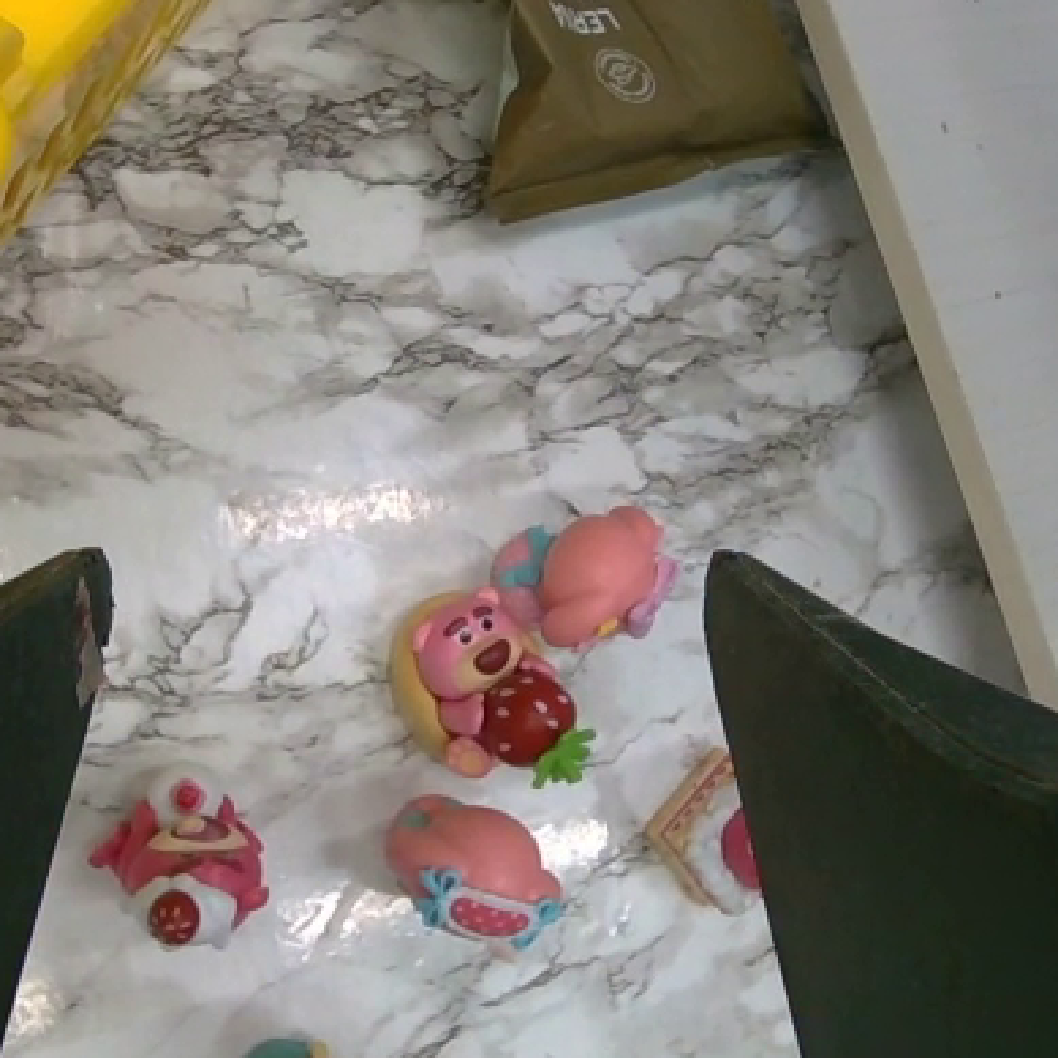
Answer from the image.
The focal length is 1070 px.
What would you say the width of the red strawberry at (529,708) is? Approximately 1.5 inches
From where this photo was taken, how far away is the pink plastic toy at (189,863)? Approximately 11.3 inches
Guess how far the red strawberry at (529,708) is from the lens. Approximately 13.3 inches
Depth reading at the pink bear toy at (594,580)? Approximately 13.9 inches
